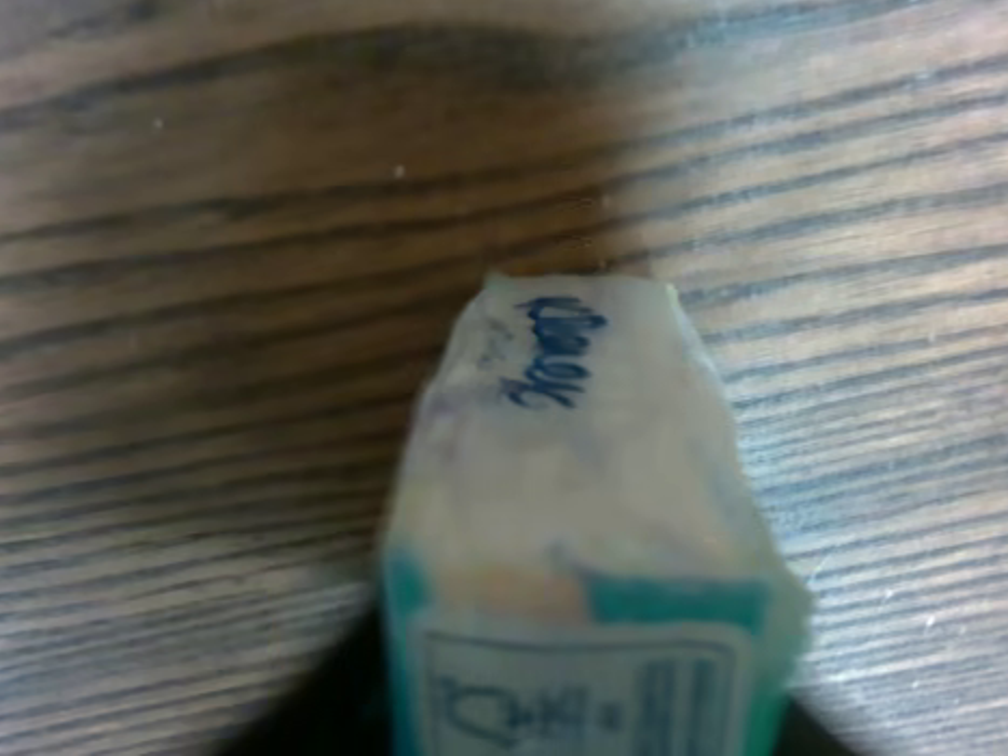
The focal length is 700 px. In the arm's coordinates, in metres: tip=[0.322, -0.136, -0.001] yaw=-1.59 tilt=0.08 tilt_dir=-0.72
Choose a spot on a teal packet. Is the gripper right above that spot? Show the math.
Teal packet: pixel (598, 603)
Going straight down, the gripper lands at: (537, 579)
Gap right in the picture ≈ 0.003 m
Gap up in the picture ≈ 0.031 m (measured in the arm's xy plane; from this camera angle, the point appears below the landing spot)
Picture right, in the arm's axes = (cos(yaw), sin(yaw)) = (cos(-1.59), sin(-1.59)) = (-0.019, -1.000)
Picture up, in the arm's axes = (-sin(yaw), cos(yaw)) = (1.000, -0.019)
Move = gap right · picture right + gap up · picture up = 0.003 · (-0.019, -1.000) + 0.031 · (1.000, -0.019) = (0.031, -0.004) m
Goal = tip + move = (0.322, -0.136) + (0.031, -0.004) = (0.353, -0.140) m
Length of the move = √(0.031² + (-0.004)²) = 0.031 m
Lined up (within 0.02 m)? 0.031 ≥ 0.02, so no
